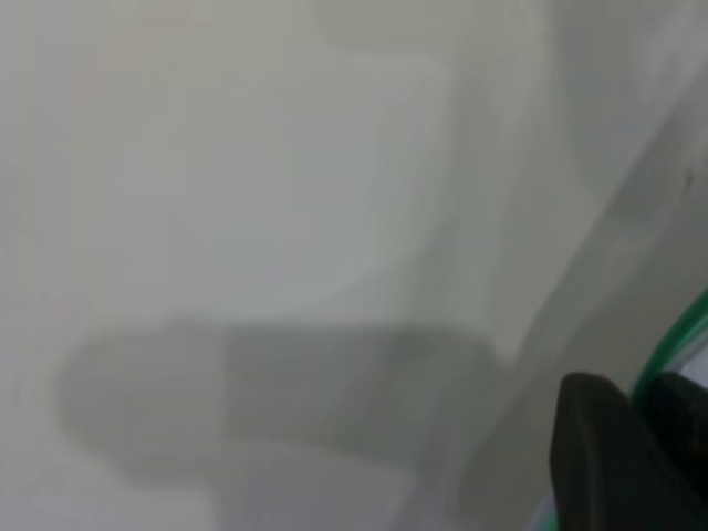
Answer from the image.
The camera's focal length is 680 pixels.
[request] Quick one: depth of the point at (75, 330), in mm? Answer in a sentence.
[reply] From the viewpoint of this photo, the point at (75, 330) is 146 mm away.
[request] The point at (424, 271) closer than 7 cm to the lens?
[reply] No.
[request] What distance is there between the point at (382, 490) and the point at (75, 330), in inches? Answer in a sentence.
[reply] A string stretched from the point at (382, 490) to the point at (75, 330) would measure 3.0 in.
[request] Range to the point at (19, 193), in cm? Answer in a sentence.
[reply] The point at (19, 193) sits 14.2 cm from the camera.
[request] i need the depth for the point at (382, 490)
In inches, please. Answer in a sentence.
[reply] The point at (382, 490) appears at a camera distance of 6.1 in.
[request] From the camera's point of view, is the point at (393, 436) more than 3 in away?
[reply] Yes.
